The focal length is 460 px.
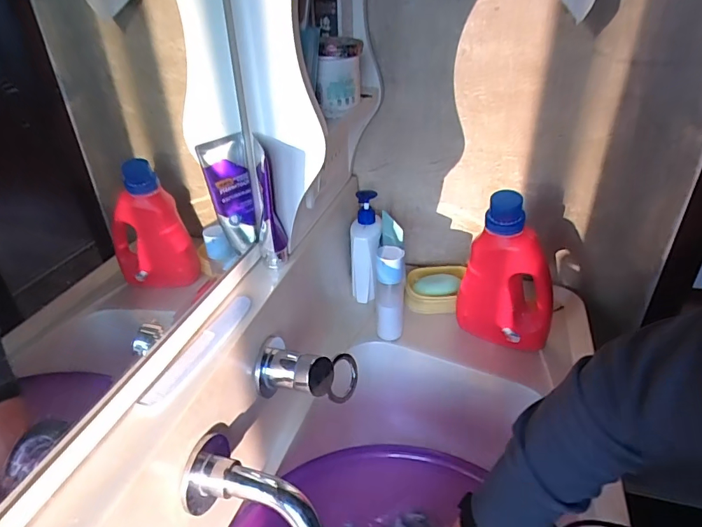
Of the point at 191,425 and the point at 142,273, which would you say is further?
the point at 142,273

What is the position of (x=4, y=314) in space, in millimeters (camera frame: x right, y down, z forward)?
(-1011, 148, 1354)

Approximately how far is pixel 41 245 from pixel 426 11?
2.06m

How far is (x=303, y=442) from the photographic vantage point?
2.617 feet

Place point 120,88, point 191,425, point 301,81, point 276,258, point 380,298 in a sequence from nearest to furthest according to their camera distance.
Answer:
point 191,425 < point 301,81 < point 276,258 < point 380,298 < point 120,88

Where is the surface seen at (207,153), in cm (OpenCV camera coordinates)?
(-15.6, -11.9, 50.5)

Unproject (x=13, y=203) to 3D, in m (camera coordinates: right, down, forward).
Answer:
(-1.447, -0.255, 2.000)

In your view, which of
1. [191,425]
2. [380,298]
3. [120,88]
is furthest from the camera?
[120,88]

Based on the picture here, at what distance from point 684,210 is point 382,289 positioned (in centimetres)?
46.4

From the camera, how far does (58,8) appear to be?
75.3cm

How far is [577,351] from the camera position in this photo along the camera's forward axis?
77.0 cm

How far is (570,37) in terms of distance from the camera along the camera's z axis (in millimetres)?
593

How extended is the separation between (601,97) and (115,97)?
0.78 meters

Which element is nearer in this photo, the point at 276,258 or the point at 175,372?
the point at 175,372

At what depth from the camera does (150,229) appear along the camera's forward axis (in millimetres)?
784

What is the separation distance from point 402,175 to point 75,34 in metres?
0.59

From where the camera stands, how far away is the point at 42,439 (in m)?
0.46

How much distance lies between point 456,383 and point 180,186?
62.5 cm

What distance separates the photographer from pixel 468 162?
2.448 ft

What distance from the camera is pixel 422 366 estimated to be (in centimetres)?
73.7

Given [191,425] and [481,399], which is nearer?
[191,425]

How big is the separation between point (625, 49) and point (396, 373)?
0.55 m

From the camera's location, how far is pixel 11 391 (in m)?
0.60
